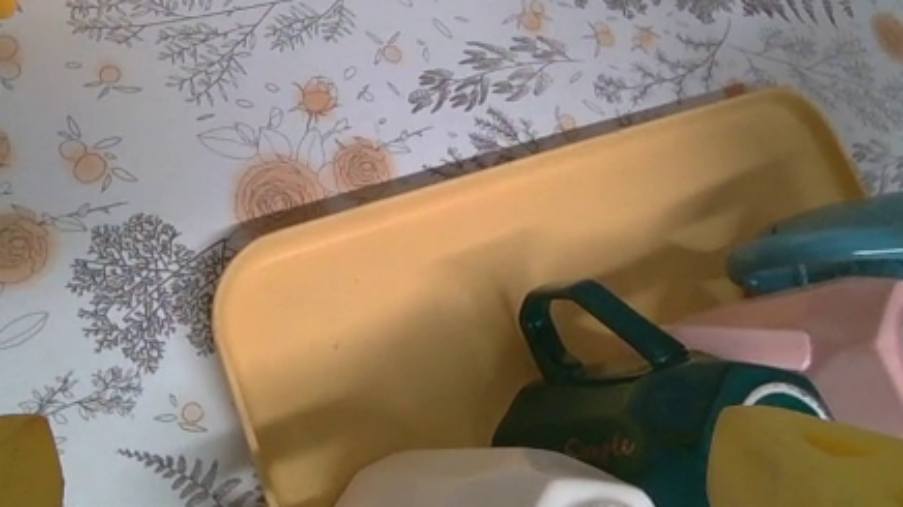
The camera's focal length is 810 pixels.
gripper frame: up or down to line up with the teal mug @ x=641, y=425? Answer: Down.
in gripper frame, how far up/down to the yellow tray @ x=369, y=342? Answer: Down 13.9 cm.
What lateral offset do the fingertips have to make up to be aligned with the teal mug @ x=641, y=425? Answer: Right 8.5 cm.
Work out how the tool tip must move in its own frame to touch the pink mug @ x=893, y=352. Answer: Right 18.1 cm, then down 11.3 cm, then forward 15.2 cm.
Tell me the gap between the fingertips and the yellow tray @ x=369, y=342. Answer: About 23.6 cm.
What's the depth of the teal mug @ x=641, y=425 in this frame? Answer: About 26.0 cm.
